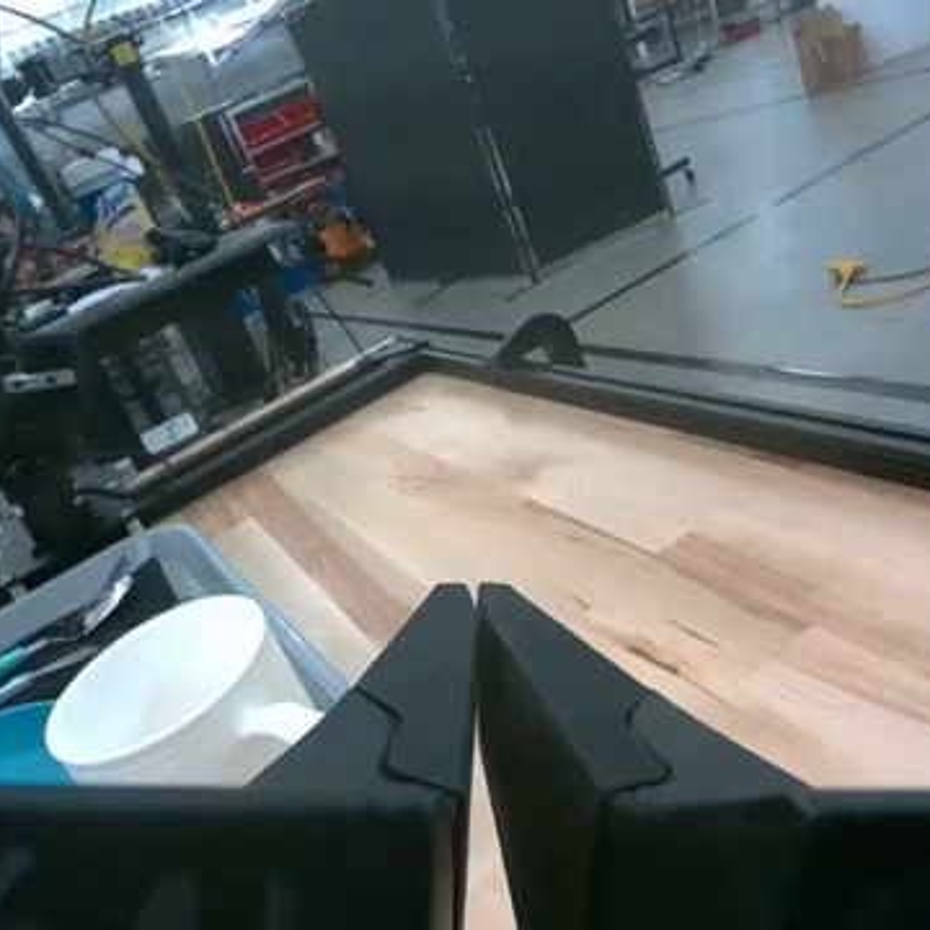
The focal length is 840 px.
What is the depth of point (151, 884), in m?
0.036
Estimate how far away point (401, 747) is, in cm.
6.3
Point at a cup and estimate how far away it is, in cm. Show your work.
Pixel: (184, 709)
Edges: (69, 772), (285, 654)
Apparent size = √((285 - 69)² + (772 - 654)²) = 246 px
True size ≈ 7.8 cm
Depth = focal length × true size / apparent size = 840 × 7.8 / 246 = 26.6 cm
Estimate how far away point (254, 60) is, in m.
3.758
